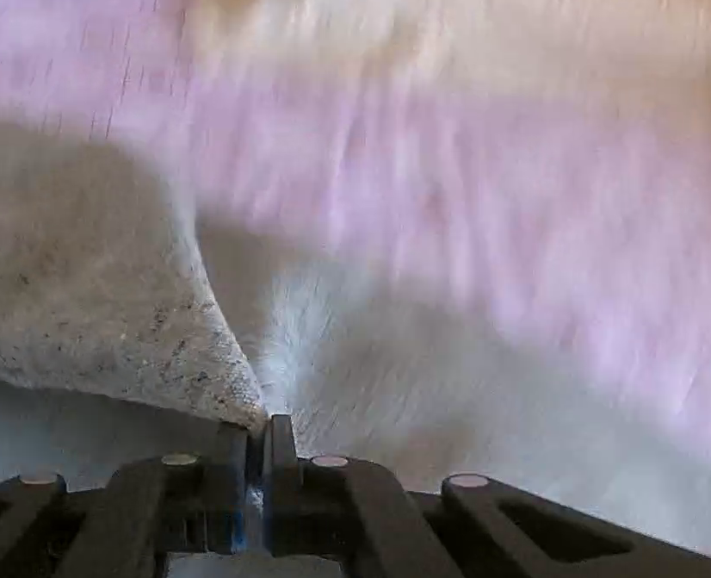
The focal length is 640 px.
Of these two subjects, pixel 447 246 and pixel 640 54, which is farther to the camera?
pixel 640 54

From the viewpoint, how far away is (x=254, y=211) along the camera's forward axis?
32.6 cm

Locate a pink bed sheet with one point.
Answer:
[516, 201]

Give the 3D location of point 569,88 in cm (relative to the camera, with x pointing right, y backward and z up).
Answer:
(18.0, -48.5, 16.2)

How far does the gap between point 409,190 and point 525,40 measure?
190 mm

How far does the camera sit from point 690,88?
53.1 cm

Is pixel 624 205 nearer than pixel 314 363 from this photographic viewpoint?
No

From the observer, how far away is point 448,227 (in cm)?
36.8

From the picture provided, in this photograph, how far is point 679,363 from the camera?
39.2 centimetres

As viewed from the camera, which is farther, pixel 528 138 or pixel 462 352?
pixel 528 138

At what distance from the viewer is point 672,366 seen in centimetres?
38.8

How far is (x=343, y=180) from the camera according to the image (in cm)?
35.7

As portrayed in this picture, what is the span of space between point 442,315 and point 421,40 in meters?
0.210

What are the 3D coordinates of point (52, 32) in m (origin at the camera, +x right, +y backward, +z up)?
(-0.182, -0.334, 0.159)

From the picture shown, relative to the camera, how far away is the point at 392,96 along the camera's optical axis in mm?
407

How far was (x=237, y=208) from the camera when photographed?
32.3 centimetres

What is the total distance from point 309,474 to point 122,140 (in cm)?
27.0

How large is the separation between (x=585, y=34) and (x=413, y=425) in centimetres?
36.3
